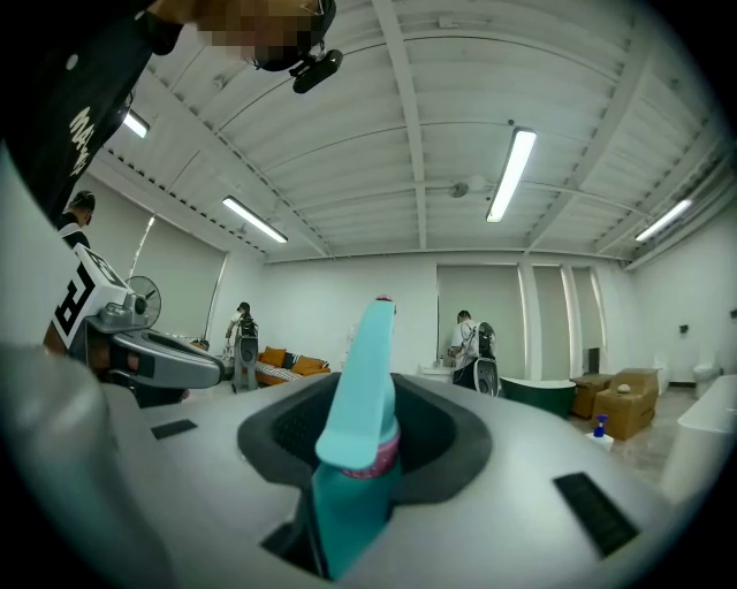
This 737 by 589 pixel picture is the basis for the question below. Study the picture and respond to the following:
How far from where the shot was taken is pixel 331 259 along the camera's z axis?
352.7 cm

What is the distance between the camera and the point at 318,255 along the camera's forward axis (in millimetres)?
3448

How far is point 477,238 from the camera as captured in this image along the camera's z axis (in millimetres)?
2576

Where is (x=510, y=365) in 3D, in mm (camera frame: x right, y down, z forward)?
(2178, 1154, 2158)

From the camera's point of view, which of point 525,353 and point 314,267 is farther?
point 314,267

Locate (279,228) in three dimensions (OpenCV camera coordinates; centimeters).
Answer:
(-165.9, -114.4, 283.6)

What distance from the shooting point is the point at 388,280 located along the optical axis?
9.979ft

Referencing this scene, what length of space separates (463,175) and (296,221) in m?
2.359

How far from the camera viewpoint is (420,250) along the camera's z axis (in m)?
2.823

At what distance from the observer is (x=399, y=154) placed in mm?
1421

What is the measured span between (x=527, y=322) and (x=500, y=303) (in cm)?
55.5

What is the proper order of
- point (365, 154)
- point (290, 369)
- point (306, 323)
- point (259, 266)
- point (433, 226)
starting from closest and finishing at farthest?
1. point (365, 154)
2. point (433, 226)
3. point (290, 369)
4. point (306, 323)
5. point (259, 266)

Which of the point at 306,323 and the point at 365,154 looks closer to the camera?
the point at 365,154

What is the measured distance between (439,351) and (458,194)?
7.091 ft

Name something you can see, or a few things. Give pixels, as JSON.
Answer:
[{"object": "bottle", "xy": [350, 461]}]

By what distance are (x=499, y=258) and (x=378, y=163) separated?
8.201ft

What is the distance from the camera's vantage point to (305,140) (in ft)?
4.245

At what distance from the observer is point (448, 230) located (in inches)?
99.86
